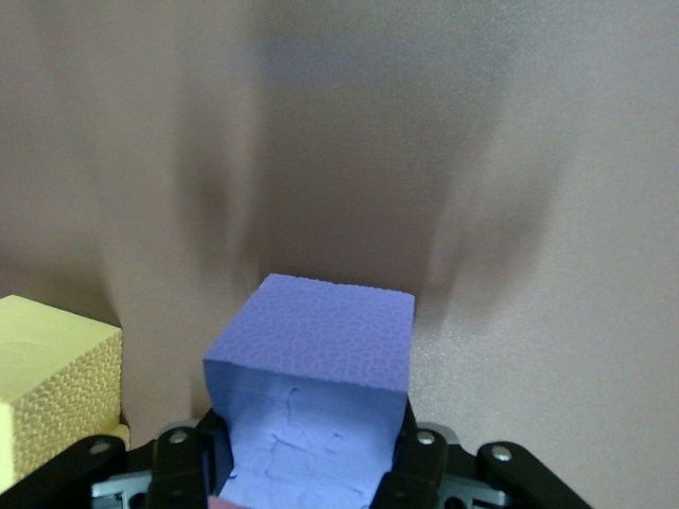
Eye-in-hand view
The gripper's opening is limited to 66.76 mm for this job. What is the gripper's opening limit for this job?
66.76 mm
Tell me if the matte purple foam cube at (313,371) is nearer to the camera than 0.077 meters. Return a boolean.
false
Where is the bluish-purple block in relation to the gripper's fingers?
The bluish-purple block is between the gripper's two black fingers.
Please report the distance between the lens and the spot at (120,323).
0.199 meters
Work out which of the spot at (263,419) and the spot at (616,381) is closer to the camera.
the spot at (263,419)
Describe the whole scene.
A black gripper reaches in from the bottom edge around a bluish-purple foam block. A pale yellow block with a textured side sits at the left edge. Behind them is a plain greyish-beige surface with soft shadows across it.
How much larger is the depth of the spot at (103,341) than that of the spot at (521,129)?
0.049 meters
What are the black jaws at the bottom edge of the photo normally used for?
They are used for gripping and holding objects.
